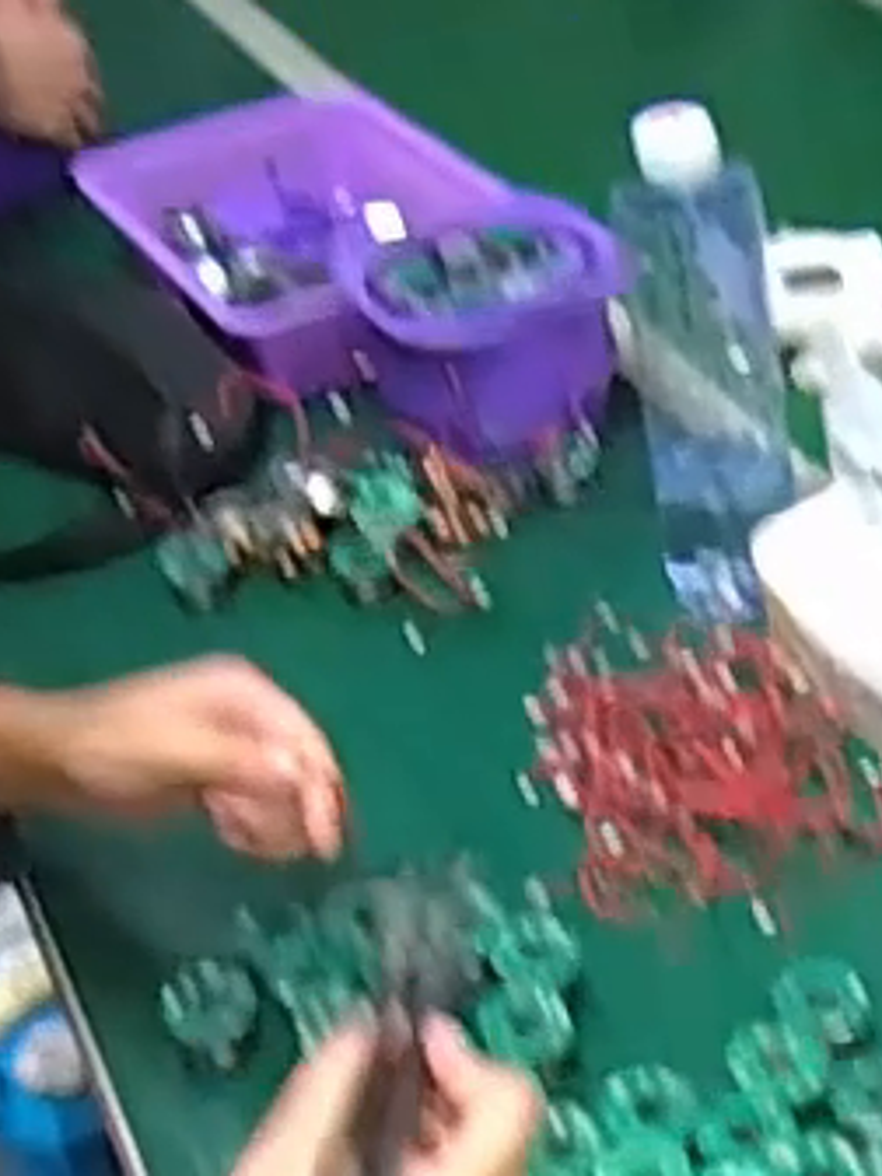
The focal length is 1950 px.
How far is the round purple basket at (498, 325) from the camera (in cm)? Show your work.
Edges: (333, 275), (630, 275)
Actual size ≈ 15.6 cm
Size in pixels = 630 - 333 = 297 px
Distance = focal length * actual size / size in pixels = 1950 * 15.6 / 297 = 102.4 cm
